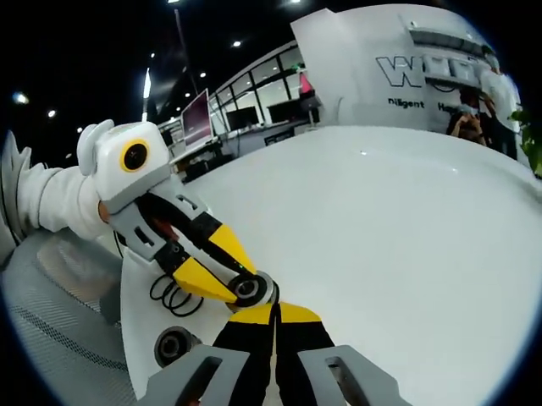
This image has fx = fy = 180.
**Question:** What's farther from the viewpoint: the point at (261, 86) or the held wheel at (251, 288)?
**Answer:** point at (261, 86)

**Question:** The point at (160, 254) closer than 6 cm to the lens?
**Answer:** No

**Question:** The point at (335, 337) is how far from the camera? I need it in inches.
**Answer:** 3.7

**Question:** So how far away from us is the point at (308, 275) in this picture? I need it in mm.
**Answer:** 149

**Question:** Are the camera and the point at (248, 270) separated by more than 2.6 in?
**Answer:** Yes

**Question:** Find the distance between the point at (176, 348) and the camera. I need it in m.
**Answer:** 0.087

